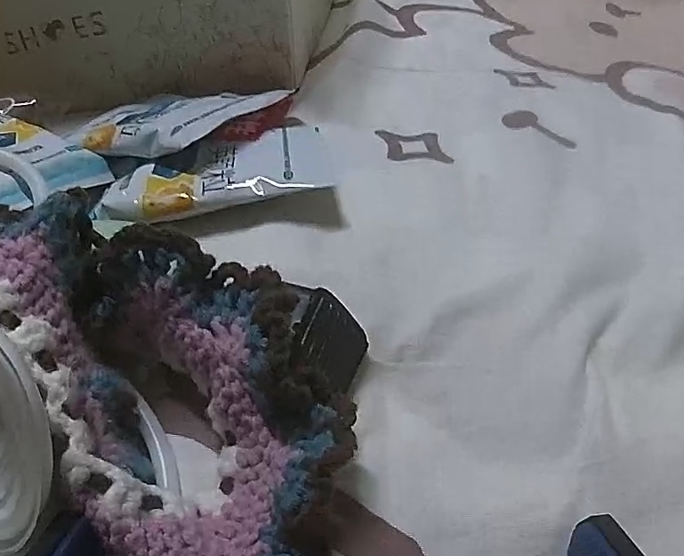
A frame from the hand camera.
Q: What is the depth value of the shoe box located at <105, 17>? I need it in metres. Reply in plain English.
A: The depth is 0.227m.
Q: How far is the spot at <253, 535> from where the picture was taken? I need it in metres. Reply in plain English.
A: Maybe 0.093m.
Q: i need the depth for the spot at <120, 164>
I need it in metres. Reply in plain English.
A: About 0.198m.
Q: So how far away from us is the spot at <676, 297> in this picture? I need it in metres. Reply in plain English.
A: About 0.152m.
Q: camera to the spot at <503, 270> longer than camera to the spot at <77, 455>? (yes/no)
A: Yes.
Q: From the camera, how far is the spot at <656, 216>? I need it in metres. Reply in plain English.
A: Roughly 0.182m from the viewpoint.
